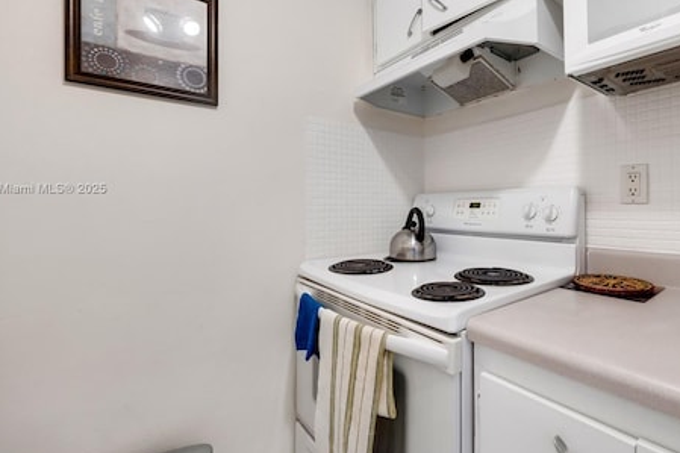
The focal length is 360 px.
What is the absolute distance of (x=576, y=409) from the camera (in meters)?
0.60

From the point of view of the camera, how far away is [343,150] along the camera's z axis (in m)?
1.57

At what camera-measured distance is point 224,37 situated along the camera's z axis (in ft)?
4.26

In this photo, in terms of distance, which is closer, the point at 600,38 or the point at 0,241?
the point at 600,38

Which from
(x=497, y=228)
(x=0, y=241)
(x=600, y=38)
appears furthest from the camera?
(x=497, y=228)

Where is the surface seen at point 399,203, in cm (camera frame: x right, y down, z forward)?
(31, -12, 176)

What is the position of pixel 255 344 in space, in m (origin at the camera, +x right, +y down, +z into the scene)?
(-0.29, 0.42, 1.43)

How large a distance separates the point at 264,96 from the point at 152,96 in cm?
36

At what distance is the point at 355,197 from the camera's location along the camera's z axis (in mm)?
1621

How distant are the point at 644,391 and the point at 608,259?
742mm

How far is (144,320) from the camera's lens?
49.1 inches

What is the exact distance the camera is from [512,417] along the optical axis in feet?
2.27

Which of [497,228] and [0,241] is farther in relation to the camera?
[497,228]

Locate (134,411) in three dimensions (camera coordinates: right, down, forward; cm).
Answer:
(-60, 54, 126)

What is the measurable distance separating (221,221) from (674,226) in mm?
1458

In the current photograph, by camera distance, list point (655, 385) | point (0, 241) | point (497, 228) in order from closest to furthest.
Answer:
point (655, 385) → point (0, 241) → point (497, 228)

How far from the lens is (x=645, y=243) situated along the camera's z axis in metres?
0.98

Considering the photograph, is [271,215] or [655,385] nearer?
[655,385]

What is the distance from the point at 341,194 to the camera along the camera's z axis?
1.58 m

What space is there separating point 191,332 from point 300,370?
0.41 meters

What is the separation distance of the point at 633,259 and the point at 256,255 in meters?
1.28

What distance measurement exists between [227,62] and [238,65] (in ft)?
0.12

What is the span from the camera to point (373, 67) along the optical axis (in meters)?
1.61
